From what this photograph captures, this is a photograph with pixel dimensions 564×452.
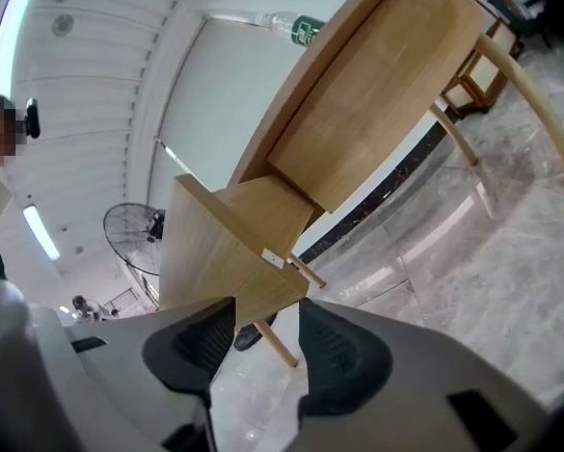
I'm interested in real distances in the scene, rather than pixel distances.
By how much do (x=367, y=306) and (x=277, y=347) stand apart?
0.334m

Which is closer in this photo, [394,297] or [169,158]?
[394,297]

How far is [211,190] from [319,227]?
1.393m

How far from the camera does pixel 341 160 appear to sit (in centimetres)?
19.9

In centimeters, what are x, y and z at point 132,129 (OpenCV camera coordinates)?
(-237.9, -155.0, 158.6)

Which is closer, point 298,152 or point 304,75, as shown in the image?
point 304,75

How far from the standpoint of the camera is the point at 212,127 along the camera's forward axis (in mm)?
1507

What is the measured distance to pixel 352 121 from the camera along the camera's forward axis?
0.171 m

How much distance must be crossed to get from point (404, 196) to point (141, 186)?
383.1 centimetres

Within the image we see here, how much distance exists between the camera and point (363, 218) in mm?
1172

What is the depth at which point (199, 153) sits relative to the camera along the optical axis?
1.692 meters

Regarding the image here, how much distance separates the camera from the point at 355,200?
46.54 inches

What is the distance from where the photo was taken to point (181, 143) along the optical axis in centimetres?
174.3

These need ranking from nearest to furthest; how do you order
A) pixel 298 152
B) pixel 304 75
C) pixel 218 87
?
pixel 304 75 < pixel 298 152 < pixel 218 87

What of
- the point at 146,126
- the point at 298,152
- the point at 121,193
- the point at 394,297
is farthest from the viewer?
the point at 121,193

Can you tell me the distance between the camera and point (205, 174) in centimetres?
177.9

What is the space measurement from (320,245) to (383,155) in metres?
1.219

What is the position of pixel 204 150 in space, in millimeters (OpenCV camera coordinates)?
(-948, -936, 1655)

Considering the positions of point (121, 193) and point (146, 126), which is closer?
point (146, 126)

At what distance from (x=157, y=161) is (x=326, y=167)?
3.027 metres

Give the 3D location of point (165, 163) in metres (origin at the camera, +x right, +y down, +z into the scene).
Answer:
(-1.852, -0.994, 1.995)

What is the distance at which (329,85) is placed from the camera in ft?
0.520

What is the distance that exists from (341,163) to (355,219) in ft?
3.675
